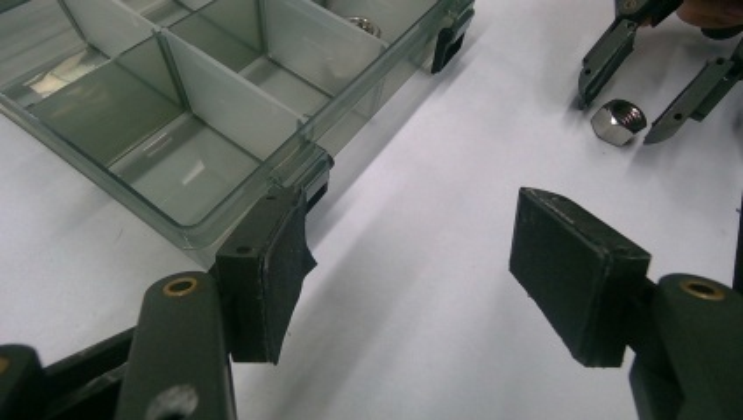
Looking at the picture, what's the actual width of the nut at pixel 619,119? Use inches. 0.9 in wide.
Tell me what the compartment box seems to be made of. It seems to be made of transparent plastic.
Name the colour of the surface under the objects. The surface is white.
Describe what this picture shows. A robot gripper's two dark jaws are open over a white surface, with a clear divided plastic box at the upper left and another gripper's fingers around a metal hex nut at the upper right.
